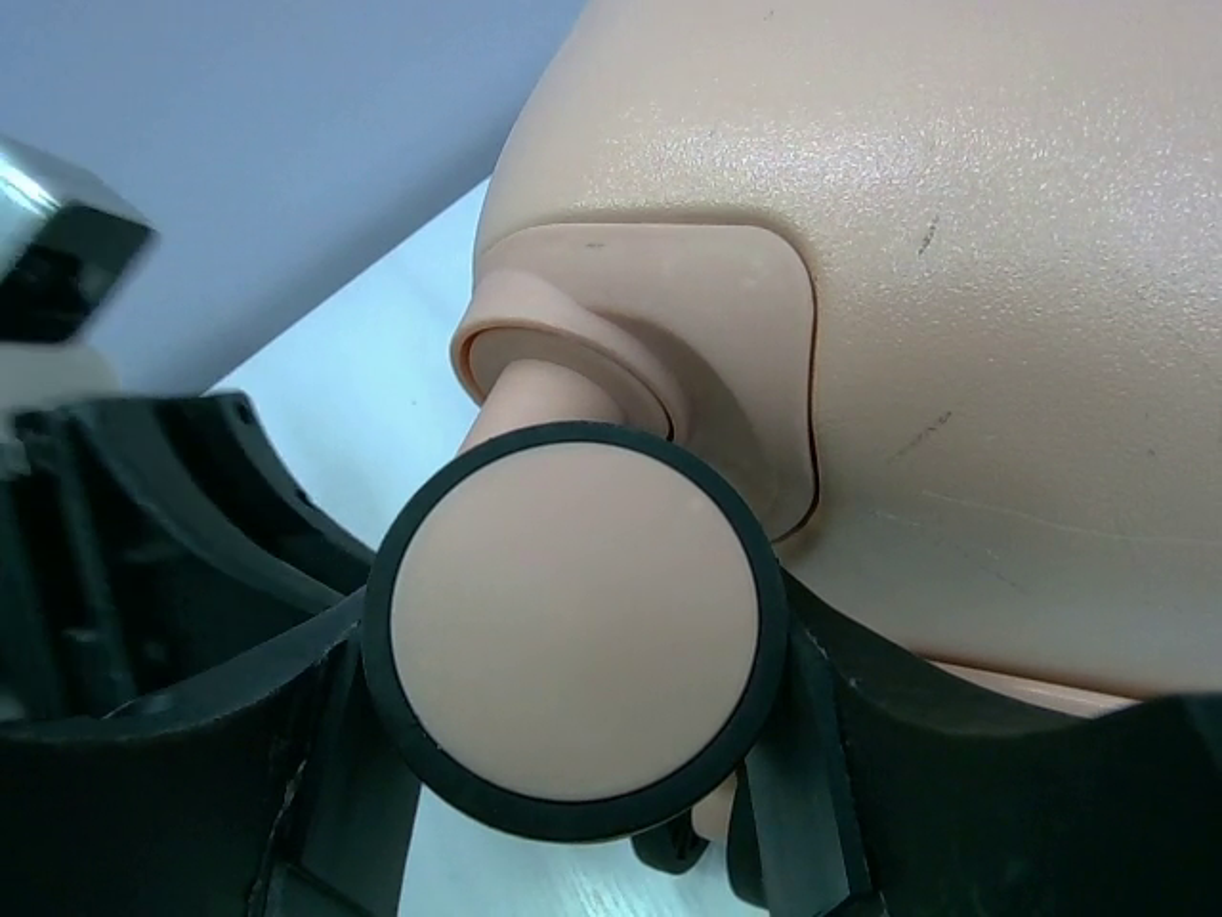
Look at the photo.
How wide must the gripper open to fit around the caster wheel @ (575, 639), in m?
0.052
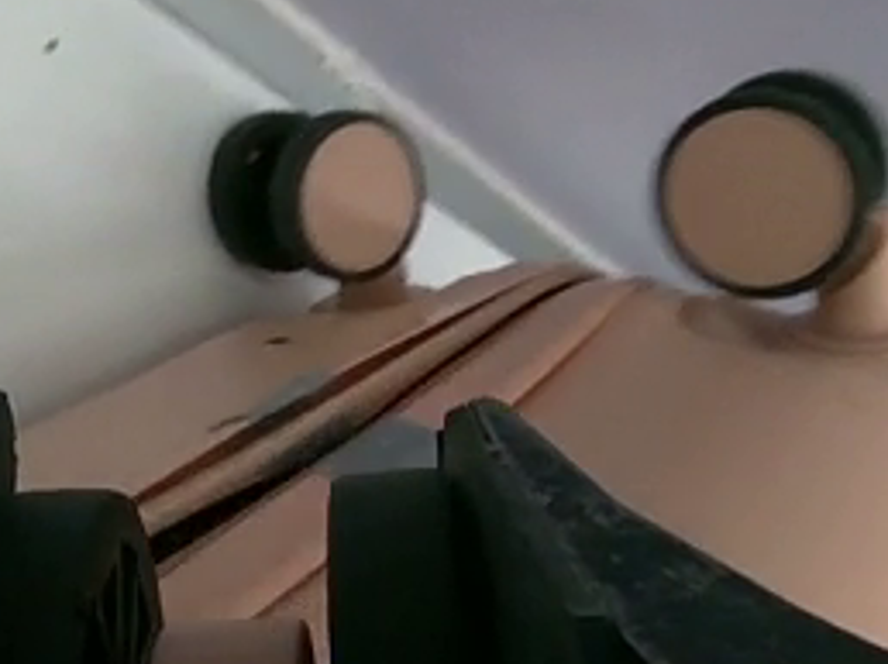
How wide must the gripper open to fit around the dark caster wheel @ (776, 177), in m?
0.061
